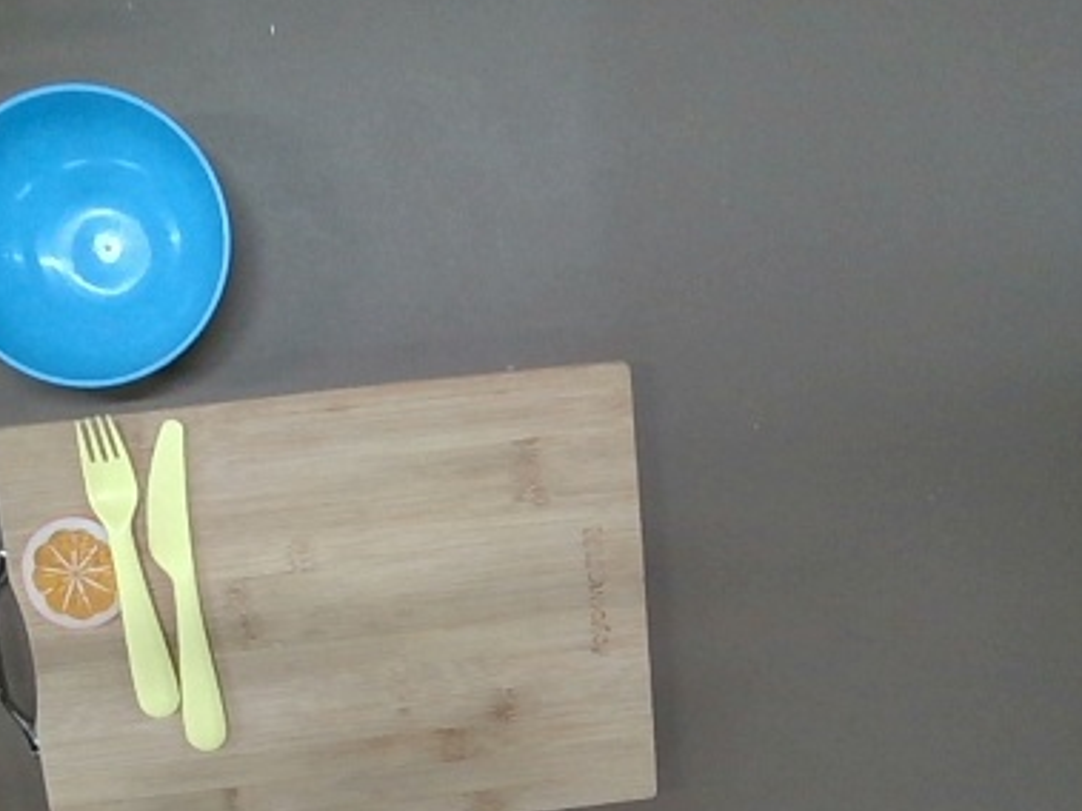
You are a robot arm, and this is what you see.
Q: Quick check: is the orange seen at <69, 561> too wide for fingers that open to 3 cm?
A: Yes.
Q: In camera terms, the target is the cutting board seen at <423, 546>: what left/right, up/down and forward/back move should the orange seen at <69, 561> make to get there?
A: Right: 18.0 cm, up: 0.7 cm and forward: 1.1 cm.
